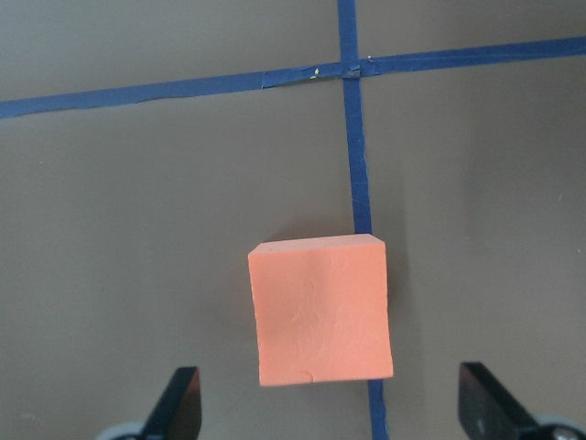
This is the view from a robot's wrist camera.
- The orange block seen at (320, 310) relative to the end effector axis, up/down, as seen from the wrist camera in mm? Roughly is fine. Just the number. Use signs: + is down.
= -17
- Ignoring left-right and up-down, how far ahead of the fingers along the gripper's axis is the orange block seen at (320, 310) in mm? Roughly is fine. Just the number.
= 26
